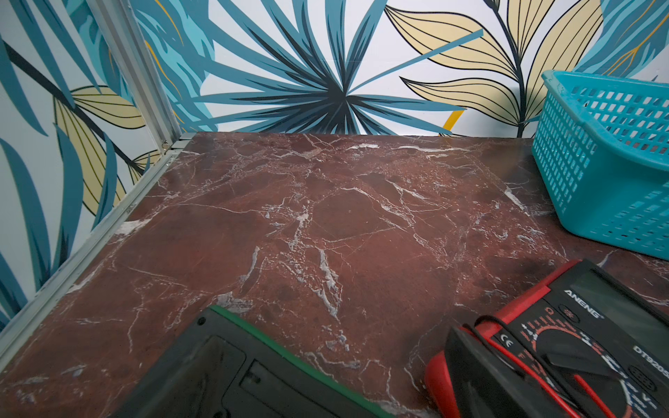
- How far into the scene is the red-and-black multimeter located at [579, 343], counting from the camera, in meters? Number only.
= 0.151
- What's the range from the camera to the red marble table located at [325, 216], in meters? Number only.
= 0.270
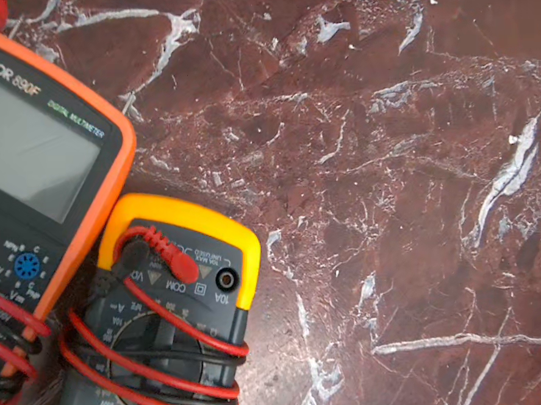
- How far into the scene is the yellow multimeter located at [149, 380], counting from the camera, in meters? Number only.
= 0.143
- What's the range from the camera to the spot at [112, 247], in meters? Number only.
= 0.148
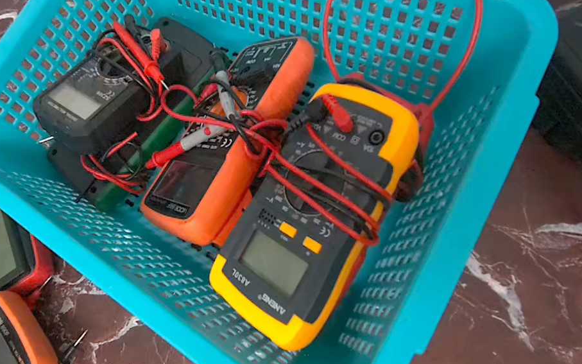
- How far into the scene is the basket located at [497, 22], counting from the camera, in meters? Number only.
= 0.283
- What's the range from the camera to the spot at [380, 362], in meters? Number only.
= 0.217
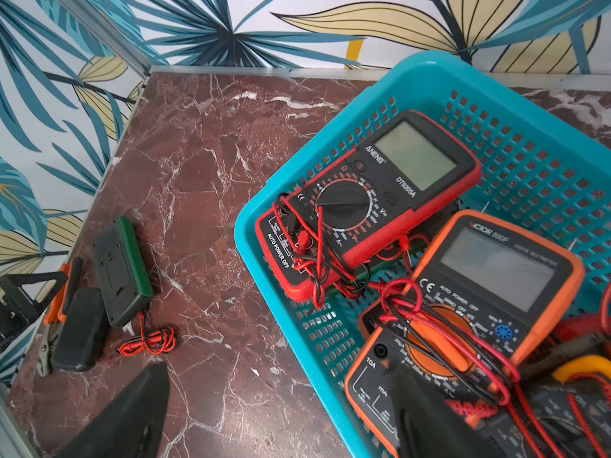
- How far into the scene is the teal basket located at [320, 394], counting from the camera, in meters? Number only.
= 0.226
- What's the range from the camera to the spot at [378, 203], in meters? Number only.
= 0.237
